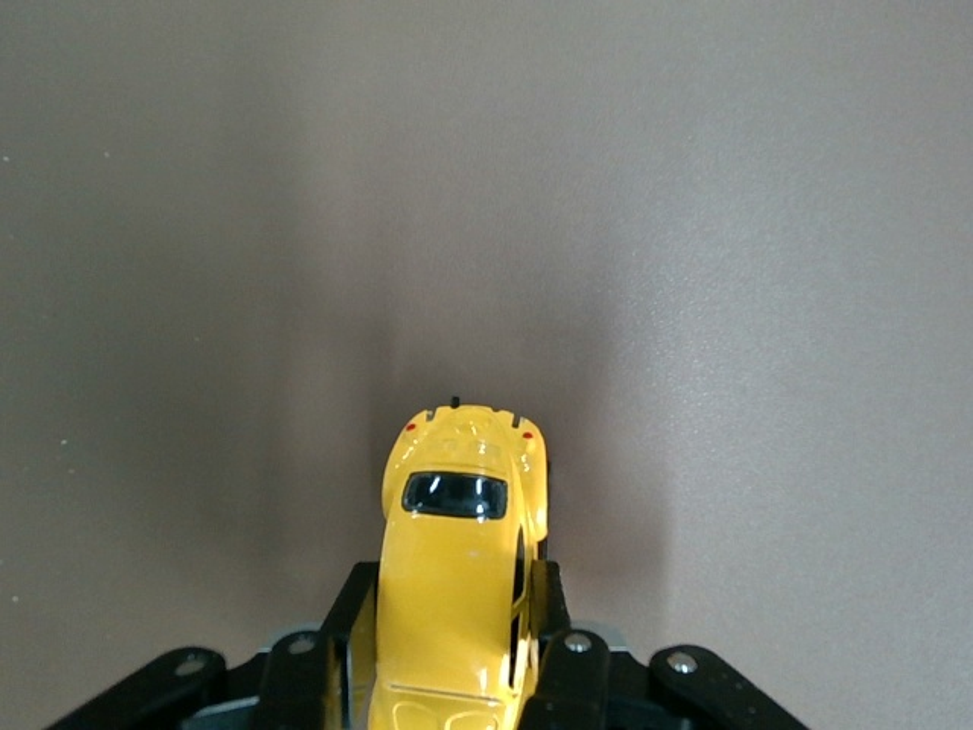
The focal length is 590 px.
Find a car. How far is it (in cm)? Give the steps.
Pixel: (464, 482)
Endpoints: (380, 562), (529, 571)
Apparent size = √((529 − 380)² + (571 − 562)²) = 149 px
Actual size ≈ 3.6 cm
Depth = focal length × actual size ÷ apparent size = 590 × 3.6 ÷ 149 = 14.3 cm
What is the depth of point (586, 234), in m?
0.171
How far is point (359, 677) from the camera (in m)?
0.134
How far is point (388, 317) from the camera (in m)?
0.179
